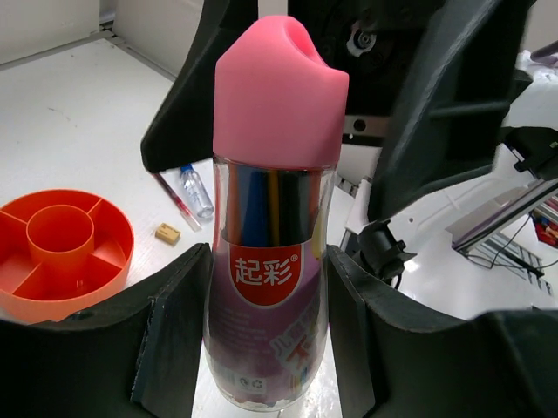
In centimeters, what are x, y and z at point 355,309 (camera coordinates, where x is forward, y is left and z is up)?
(8.8, -1.9, -2.5)

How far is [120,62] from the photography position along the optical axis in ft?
2.48

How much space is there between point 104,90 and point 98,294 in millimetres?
487

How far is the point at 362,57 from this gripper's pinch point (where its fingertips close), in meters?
0.10

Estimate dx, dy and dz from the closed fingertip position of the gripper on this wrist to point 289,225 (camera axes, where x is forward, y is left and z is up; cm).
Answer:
(-4.5, -0.8, 1.3)

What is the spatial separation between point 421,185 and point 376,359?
5.5cm

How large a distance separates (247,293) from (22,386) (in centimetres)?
6.7

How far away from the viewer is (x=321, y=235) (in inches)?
4.60

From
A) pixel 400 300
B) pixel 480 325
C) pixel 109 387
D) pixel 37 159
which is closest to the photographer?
pixel 480 325

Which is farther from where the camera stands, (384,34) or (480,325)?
(384,34)

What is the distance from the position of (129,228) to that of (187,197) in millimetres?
190

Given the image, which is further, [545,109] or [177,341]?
[545,109]

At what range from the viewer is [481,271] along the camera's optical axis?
82.8cm

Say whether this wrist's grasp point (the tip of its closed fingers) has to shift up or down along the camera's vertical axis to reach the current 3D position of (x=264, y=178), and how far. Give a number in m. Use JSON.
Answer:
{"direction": "up", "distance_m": 0.027}

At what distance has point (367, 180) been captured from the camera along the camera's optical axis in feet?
2.78

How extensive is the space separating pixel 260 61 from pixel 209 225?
51.5 cm

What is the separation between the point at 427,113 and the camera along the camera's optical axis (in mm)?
89

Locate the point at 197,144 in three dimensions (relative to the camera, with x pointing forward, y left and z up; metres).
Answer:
(0.135, 0.033, 0.028)

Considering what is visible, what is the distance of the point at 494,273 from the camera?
847 millimetres

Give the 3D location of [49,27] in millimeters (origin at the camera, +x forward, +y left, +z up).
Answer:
(673, 462, 372)

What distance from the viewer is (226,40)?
0.453ft

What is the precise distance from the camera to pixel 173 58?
84.2cm

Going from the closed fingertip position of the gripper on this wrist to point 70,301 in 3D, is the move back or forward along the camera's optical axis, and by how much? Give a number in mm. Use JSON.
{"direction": "forward", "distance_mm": 196}

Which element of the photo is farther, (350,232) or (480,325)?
(350,232)

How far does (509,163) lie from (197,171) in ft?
1.64

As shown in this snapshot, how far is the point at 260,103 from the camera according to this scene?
0.09 m

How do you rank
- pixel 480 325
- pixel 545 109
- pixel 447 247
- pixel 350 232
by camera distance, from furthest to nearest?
pixel 447 247 → pixel 350 232 → pixel 545 109 → pixel 480 325
